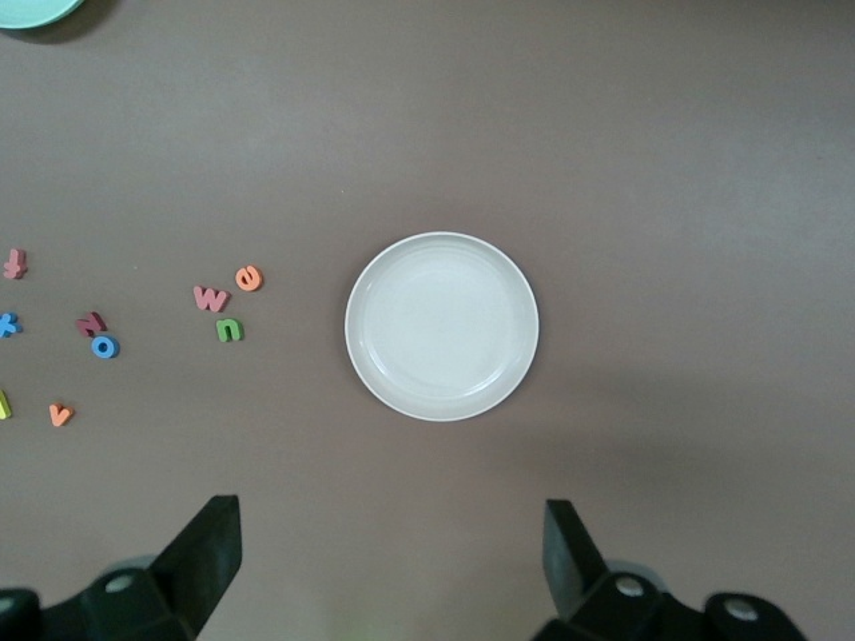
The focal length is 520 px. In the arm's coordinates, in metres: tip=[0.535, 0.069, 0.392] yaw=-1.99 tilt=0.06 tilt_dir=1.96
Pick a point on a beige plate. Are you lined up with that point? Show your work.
Beige plate: at (444, 327)
Where the gripper would land: (432, 320)
Gap right in the picture: about 0.012 m
Gap up in the picture: about -0.008 m
Picture right, in the arm's axes = (cos(yaw), sin(yaw)) = (cos(-1.99), sin(-1.99)) = (-0.407, -0.913)
Picture up, in the arm's axes = (-sin(yaw), cos(yaw)) = (0.913, -0.407)
Move = gap right * picture right + gap up * picture up = 0.012 * (-0.407, -0.913) + (-0.008) * (0.913, -0.407) = (-0.012, -0.008) m
New position = tip + move = (0.535, 0.069) + (-0.012, -0.008) = (0.523, 0.061) m
Length of the move = sqrt((-0.012)^2 + (-0.008)^2) = 0.014 m
Lined up (within 0.02 m)? 0.014 < 0.02, so yes
